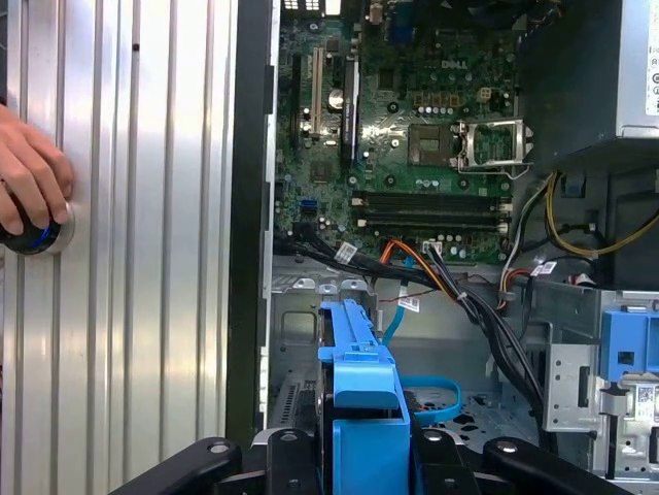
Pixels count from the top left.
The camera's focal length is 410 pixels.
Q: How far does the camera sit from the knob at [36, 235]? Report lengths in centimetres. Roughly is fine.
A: 40
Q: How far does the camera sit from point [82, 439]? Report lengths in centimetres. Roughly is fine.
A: 44
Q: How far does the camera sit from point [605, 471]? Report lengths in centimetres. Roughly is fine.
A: 28
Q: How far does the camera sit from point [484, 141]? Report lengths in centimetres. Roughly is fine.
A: 42
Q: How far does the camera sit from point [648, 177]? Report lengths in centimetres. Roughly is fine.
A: 37
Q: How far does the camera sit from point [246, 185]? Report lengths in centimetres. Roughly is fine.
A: 26
